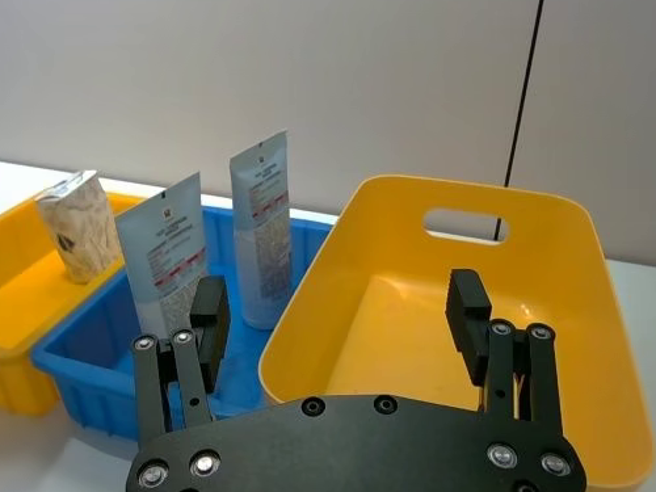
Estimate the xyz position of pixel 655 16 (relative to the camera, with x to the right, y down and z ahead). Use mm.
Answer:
(267, -187, 416)

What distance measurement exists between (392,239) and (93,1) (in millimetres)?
442

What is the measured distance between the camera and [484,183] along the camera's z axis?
54.7 cm

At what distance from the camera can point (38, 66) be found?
2.168 feet

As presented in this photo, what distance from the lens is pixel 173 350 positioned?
146 mm

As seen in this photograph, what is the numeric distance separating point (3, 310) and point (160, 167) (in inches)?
10.67

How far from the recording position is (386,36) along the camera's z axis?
1.629ft

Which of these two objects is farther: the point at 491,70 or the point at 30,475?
the point at 491,70

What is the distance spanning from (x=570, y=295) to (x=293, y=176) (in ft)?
1.102

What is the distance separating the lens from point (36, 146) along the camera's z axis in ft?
2.429

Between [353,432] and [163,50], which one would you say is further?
[163,50]

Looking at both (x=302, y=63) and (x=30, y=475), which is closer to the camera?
(x=30, y=475)

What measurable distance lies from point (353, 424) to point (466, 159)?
46.7 cm

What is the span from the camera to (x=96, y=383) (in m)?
0.323

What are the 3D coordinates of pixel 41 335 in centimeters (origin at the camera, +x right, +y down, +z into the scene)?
(-19.9, 6.2, 35.4)

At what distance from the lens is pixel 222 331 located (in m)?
0.158

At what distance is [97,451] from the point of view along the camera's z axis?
0.362 meters

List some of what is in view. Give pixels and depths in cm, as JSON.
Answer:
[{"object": "large yellow bin", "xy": [577, 311], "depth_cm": 38.9}]
